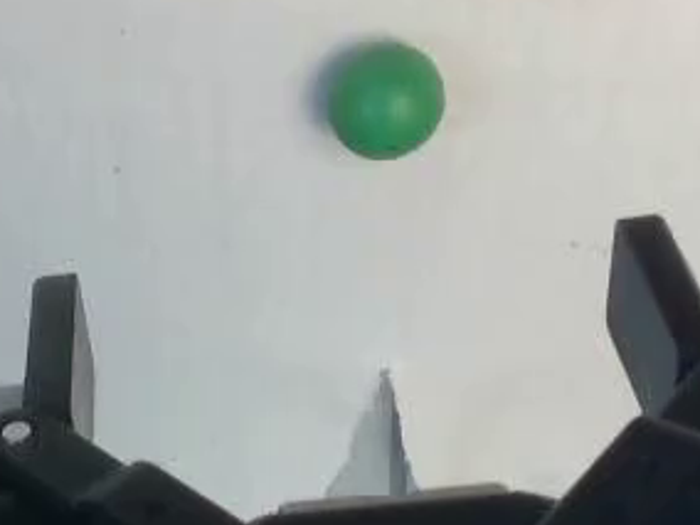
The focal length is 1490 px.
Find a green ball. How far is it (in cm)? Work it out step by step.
Location: (388, 92)
Endpoints: (329, 101), (444, 101)
Size in pixels = 444 − 329 = 115 px
True size ≈ 4.3 cm
Depth = focal length × true size / size in pixels = 1490 × 4.3 / 115 = 55.7 cm
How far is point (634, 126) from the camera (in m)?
0.60
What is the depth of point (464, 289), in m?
0.67
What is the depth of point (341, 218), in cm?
63.9
